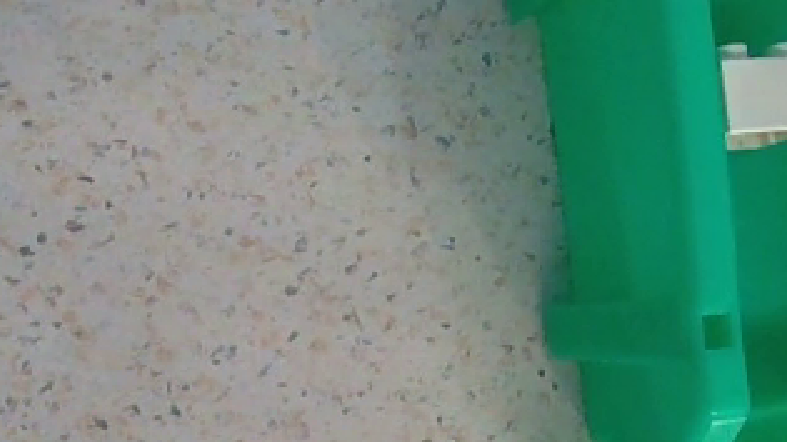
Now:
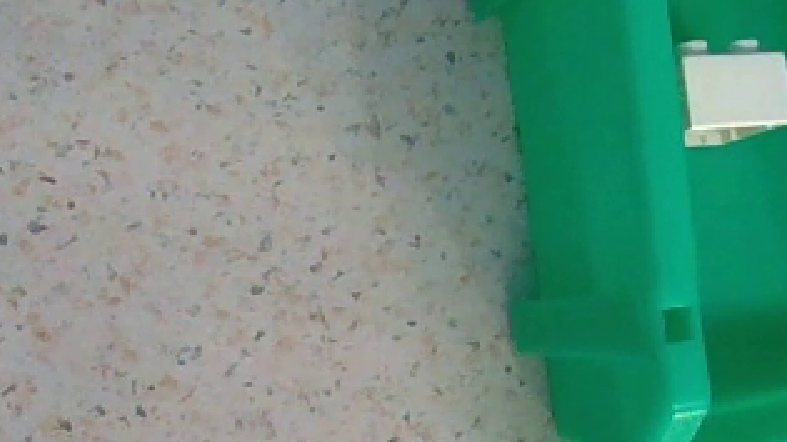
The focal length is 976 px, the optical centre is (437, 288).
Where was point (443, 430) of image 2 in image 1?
[476, 433]
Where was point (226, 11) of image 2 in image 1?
[263, 12]
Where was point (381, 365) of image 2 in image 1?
[414, 367]
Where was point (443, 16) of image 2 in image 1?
[480, 17]
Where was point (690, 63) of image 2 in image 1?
[729, 66]
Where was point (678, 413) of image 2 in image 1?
[716, 419]
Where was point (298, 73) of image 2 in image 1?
[335, 74]
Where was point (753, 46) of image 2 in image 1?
out of view
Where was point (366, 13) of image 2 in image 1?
[402, 14]
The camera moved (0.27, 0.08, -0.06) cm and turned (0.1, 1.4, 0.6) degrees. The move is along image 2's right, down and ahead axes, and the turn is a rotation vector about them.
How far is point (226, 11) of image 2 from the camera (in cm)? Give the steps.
In image 1: (263, 12)
Lens distortion: small
With the camera's turn undone = (263, 12) rotated by (-0.1, -1.4, -0.6) degrees = (235, 15)
Parallax in x = 235 - 226 = 9 px, too small to triangulate
Estimated depth ≈ 24.4 cm
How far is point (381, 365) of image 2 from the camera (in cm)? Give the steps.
In image 1: (414, 367)
Lens distortion: small
With the camera's turn undone = (414, 367) rotated by (-0.1, -1.4, -0.6) degrees = (391, 369)
Parallax in x = 391 - 381 = 10 px
Pixels from centre = 391 - 437 = -46 px
Depth = (focal length * move right - pixels from centre * move ahead) / parallax = (976 * 0.27 - (-46) * (-0.06)) / 10 = (263.52 - 2.76) / 10 = 260.76 / 10 = 26.1 cm
